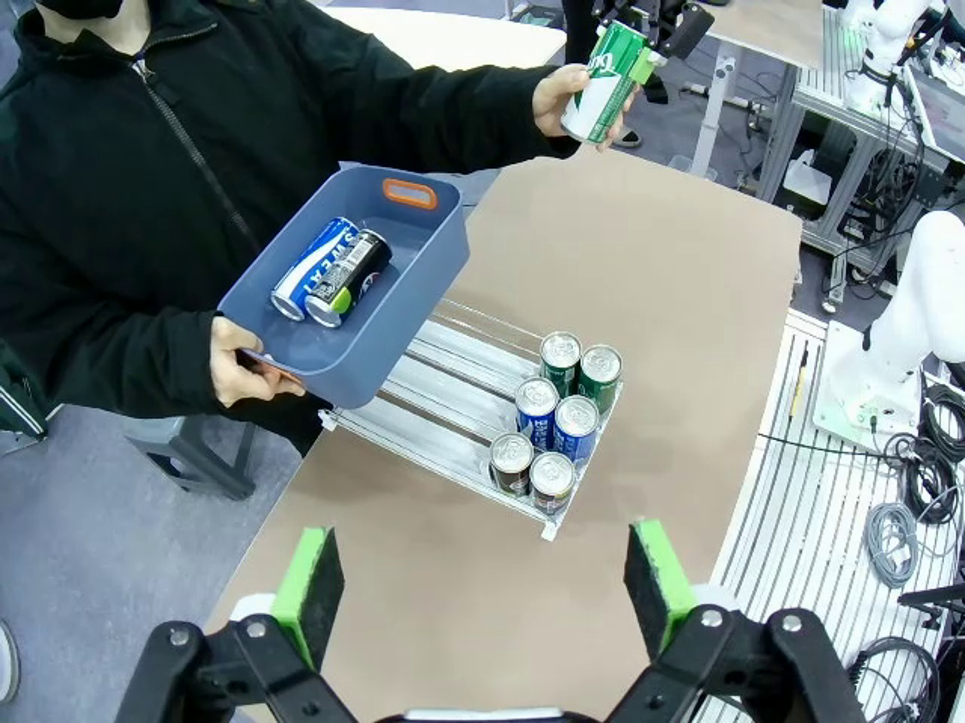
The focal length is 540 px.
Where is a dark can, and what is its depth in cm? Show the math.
Location: (353, 274)
Edge pixels: (316, 319), (382, 237)
Apparent size = √((382 - 316)² + (319 - 237)²) = 105 px
True size ≈ 12.5 cm
Depth = focal length · true size / apparent size = 540 · 12.5 / 105 = 64.3 cm
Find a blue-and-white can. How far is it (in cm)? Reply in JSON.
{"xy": [333, 241], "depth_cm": 62.2}
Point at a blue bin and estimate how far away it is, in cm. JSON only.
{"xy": [343, 365], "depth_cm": 52.0}
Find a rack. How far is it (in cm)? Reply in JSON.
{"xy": [444, 405], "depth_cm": 79.3}
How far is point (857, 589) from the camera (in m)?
0.713
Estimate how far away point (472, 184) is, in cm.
229.6
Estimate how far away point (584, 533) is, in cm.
69.3
